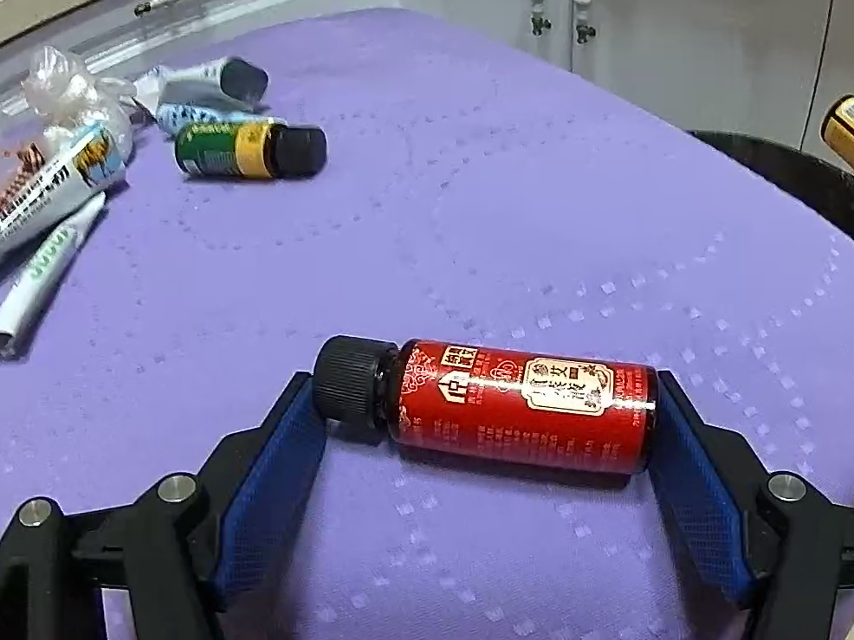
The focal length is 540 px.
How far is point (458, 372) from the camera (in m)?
0.107
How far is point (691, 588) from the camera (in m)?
0.085
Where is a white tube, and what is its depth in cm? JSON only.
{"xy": [38, 282], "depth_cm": 14.7}
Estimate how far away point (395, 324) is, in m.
0.146
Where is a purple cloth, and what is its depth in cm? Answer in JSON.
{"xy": [466, 638], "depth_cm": 8.0}
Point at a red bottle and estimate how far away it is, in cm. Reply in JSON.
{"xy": [490, 404], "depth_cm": 10.3}
